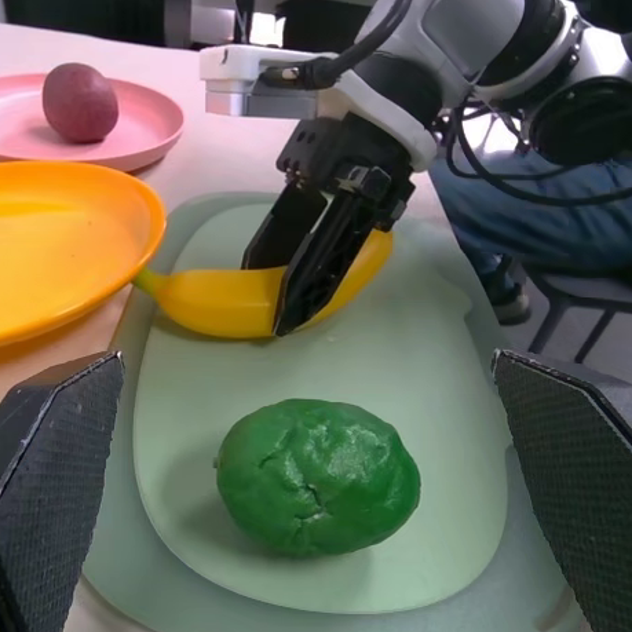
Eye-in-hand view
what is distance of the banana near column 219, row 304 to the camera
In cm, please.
It's roughly 26.4 cm from the lens.

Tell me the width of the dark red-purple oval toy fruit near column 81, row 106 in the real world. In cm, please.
Approximately 5.8 cm.

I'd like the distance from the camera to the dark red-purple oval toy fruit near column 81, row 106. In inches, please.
Estimated at 16.7 in.

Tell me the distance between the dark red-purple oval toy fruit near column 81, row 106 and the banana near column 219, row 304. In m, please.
About 0.259 m apart.

